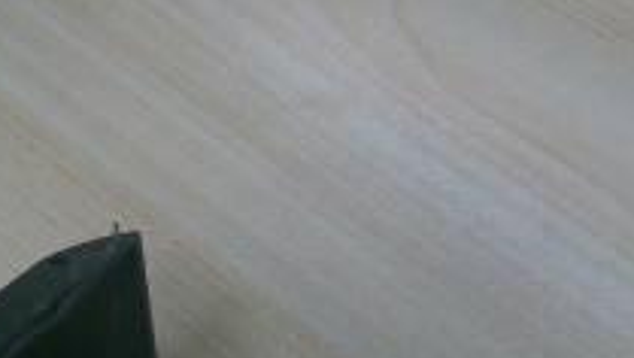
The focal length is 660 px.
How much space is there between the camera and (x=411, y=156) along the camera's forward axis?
12.2cm

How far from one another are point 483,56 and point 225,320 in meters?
0.070

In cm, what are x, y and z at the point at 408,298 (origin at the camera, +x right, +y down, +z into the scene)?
(1.5, 2.0, 10.9)

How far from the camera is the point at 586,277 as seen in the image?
0.106 m

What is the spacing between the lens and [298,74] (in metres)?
0.133

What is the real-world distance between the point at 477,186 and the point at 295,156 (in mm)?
34

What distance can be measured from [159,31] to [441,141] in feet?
0.206

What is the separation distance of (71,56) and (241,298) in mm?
64

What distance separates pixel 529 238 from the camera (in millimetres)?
111

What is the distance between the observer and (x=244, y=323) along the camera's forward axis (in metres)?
0.112

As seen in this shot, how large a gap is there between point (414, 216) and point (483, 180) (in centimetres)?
1.5

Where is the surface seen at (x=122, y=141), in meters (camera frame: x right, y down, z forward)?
(-0.036, -0.007, 0.132)

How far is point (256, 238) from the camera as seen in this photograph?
0.391 ft

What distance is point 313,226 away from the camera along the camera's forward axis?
0.118m

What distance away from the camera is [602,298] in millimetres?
104

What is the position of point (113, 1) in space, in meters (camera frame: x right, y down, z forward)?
(-0.042, -0.037, 0.147)

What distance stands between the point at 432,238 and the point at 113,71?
73mm

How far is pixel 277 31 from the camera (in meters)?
0.138
